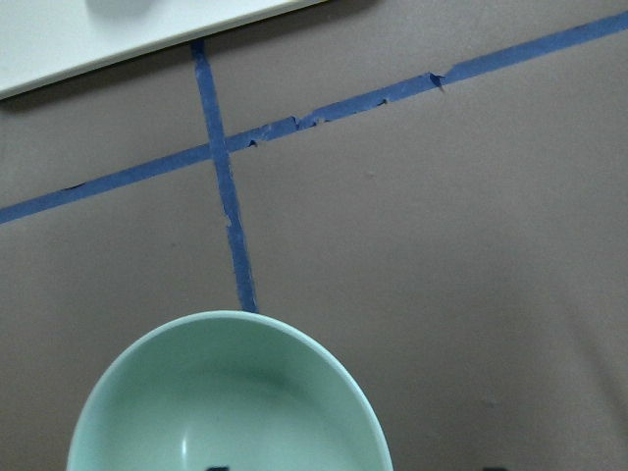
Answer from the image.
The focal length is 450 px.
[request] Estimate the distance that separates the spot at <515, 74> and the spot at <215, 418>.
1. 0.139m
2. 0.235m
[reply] 2
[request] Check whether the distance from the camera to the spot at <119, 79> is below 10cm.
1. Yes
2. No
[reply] 2
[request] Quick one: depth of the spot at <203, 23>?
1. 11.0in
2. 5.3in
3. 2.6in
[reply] 1
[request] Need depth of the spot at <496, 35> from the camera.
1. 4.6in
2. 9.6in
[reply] 2
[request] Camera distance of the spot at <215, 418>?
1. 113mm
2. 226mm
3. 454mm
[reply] 2
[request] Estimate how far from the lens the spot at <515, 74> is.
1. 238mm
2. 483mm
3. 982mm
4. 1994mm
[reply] 1
